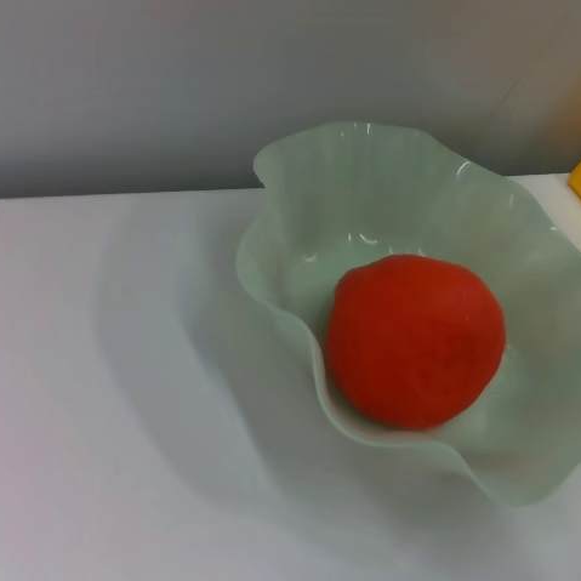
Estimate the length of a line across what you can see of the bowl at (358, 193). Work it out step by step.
Real span ≈ 20.5 cm
Edge pixels: (325, 125), (556, 485)
Span in the image = √((556 − 325)² + (485 − 125)²) = 428 px
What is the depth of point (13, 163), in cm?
34.1
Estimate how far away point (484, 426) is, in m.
0.37
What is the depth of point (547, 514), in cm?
36.1
